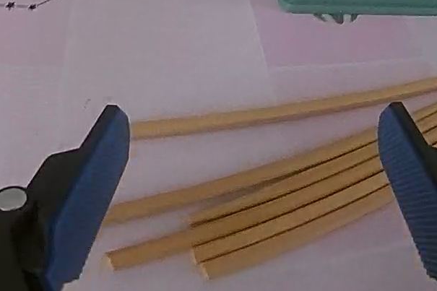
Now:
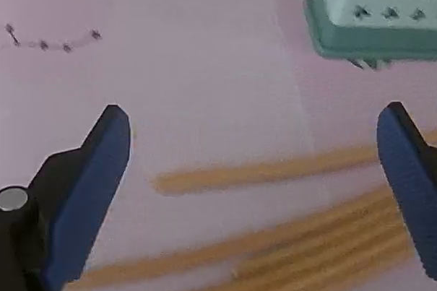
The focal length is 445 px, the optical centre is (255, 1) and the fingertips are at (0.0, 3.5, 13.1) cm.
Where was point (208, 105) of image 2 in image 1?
[171, 60]
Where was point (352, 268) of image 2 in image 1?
[314, 220]
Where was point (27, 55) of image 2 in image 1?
out of view
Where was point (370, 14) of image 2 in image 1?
out of view
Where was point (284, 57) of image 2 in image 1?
[249, 14]
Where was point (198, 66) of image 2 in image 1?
[163, 24]
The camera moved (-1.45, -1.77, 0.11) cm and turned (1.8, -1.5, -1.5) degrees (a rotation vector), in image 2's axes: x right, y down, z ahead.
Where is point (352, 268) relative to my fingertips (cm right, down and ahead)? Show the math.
In image 1: (314, 220)
Lens distortion: too large to triangulate
Depth ≈ 15.3 cm
Right of the camera ≈ 4.0 cm
Down from the camera ≈ 10.9 cm
Offset = (right, down, depth) - fingertips = (4.0, 10.9, 15.3) - (0.0, 3.5, 13.1) = (4.0, 7.4, 2.2) cm
Would closing now pinch that exact spot? no
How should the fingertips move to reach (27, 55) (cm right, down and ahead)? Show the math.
In image 1: out of view, so can't triangulate
Depth ≈ 21.6 cm
Right of the camera ≈ -12.3 cm
Down from the camera ≈ 3.0 cm
Offset = (right, down, depth) - fingertips = (-12.3, 3.0, 21.6) - (0.0, 3.5, 13.1) = (-12.3, -0.5, 8.5) cm
Would closing now pinch that exact spot? no
